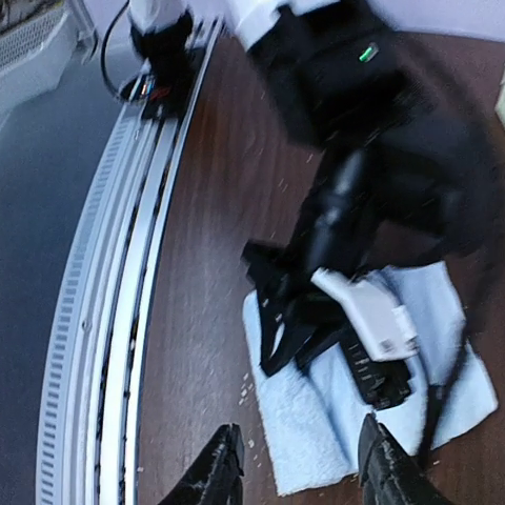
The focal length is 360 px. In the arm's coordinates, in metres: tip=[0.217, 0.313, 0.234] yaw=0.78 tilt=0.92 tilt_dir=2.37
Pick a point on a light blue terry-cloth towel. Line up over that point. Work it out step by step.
Light blue terry-cloth towel: pixel (312, 412)
Spot straight below the gripper: (308, 435)
Offset right in the image ≈ 0.004 m
Offset up in the image ≈ 0.018 m
Image right, in the arm's axes = (cos(yaw), sin(yaw)) = (cos(0.78), sin(0.78)) = (0.711, 0.703)
Image up, in the arm's axes = (-sin(yaw), cos(yaw)) = (-0.703, 0.711)
Move = offset right × image right + offset up × image up = 0.004 × (0.711, 0.703) + 0.018 × (-0.703, 0.711) = (-0.010, 0.016) m
Target = tip + move = (0.217, 0.313) + (-0.010, 0.016) = (0.207, 0.329) m
Distance to move = √((-0.010)² + 0.016²) = 0.019 m
Lined up before the move (within 0.02 m)? 0.019 < 0.02, so yes
